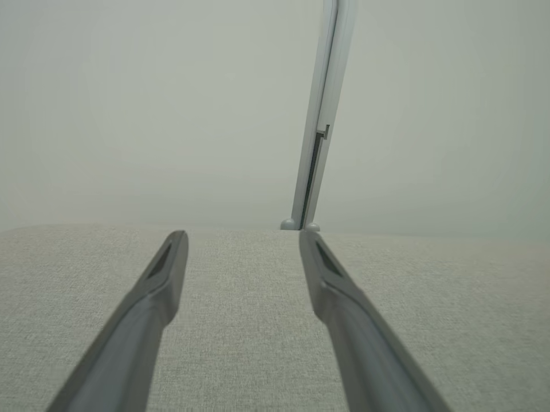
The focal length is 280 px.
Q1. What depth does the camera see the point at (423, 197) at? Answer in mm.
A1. 821 millimeters

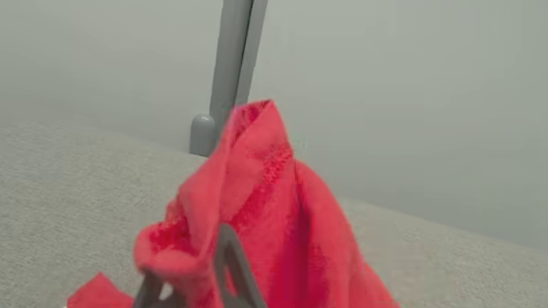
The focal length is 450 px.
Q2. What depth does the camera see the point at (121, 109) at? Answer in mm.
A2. 764 millimeters

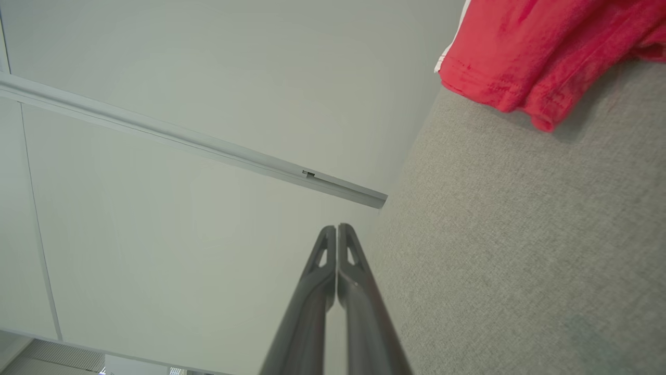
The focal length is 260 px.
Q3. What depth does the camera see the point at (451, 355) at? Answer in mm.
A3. 191 millimeters

